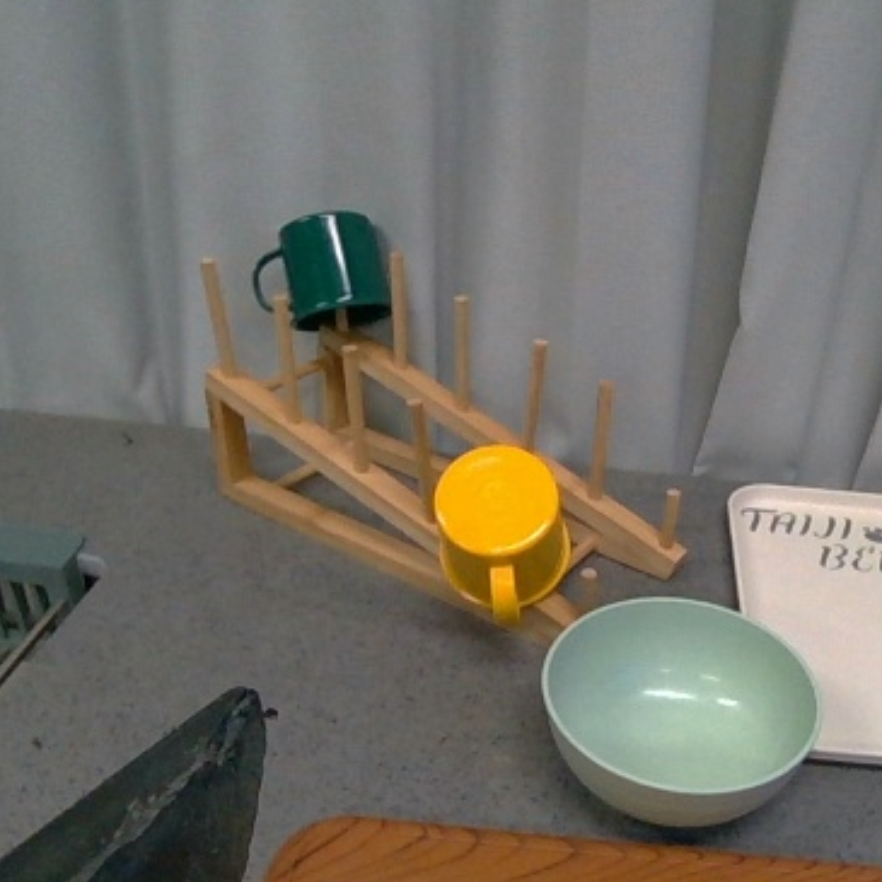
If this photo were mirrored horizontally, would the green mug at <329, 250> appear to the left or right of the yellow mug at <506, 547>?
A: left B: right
B
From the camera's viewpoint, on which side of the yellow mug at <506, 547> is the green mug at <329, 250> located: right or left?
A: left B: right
A
